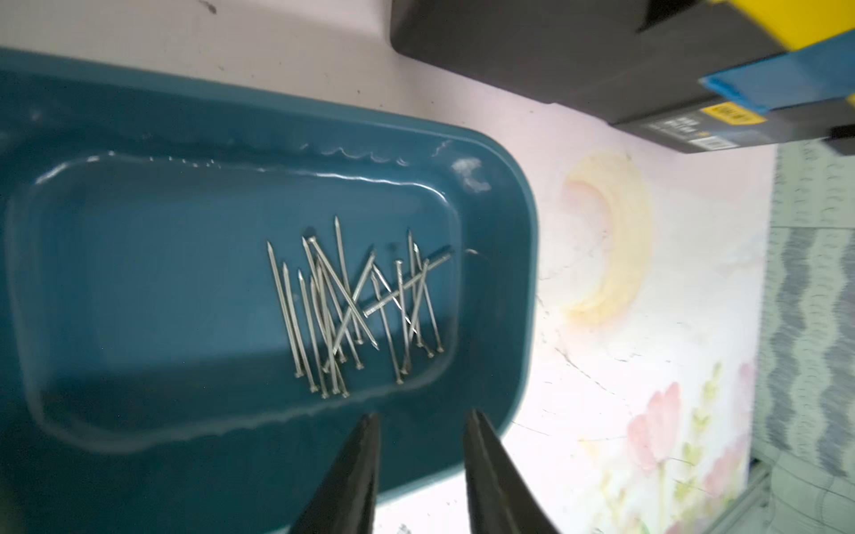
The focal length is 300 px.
how far is the toolbox at pixel (533, 56) in front of gripper along the direction its pointing
A: 13.0 centimetres B: 7.1 centimetres
A

What left-right and up-down translation of the end effector aligns it with the toolbox at pixel (533, 56), leaving depth alone?
A: left: 6.1 centimetres and up: 10.7 centimetres B: right: 6.1 centimetres and down: 10.7 centimetres C: right: 6.1 centimetres and up: 10.7 centimetres D: left: 6.1 centimetres and down: 10.7 centimetres
C

